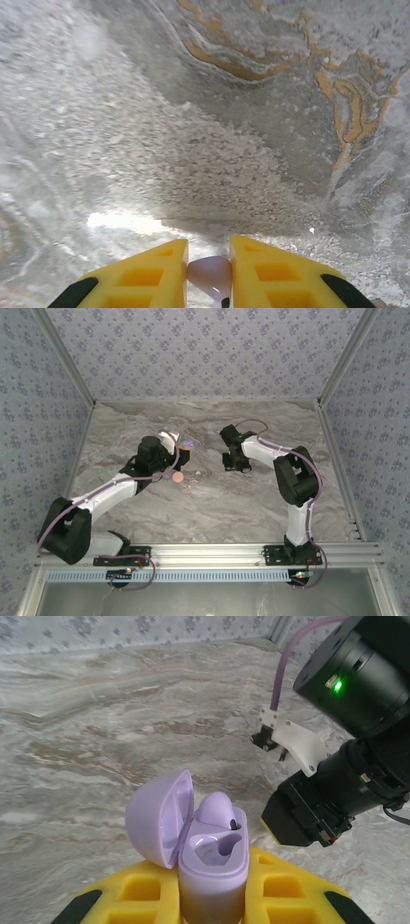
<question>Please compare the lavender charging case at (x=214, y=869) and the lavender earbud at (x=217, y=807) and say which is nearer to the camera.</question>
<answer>The lavender charging case.</answer>
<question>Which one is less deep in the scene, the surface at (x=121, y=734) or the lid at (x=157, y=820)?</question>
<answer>The lid at (x=157, y=820).</answer>
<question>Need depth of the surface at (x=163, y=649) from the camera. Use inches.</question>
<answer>19.9 in.</answer>
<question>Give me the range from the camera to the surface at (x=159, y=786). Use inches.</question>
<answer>3.0 in.</answer>
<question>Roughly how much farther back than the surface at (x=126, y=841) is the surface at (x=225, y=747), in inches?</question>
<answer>5.0 in.</answer>
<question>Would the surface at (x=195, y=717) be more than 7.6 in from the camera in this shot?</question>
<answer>Yes.</answer>
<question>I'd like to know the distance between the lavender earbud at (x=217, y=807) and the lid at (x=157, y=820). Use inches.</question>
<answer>1.1 in.</answer>
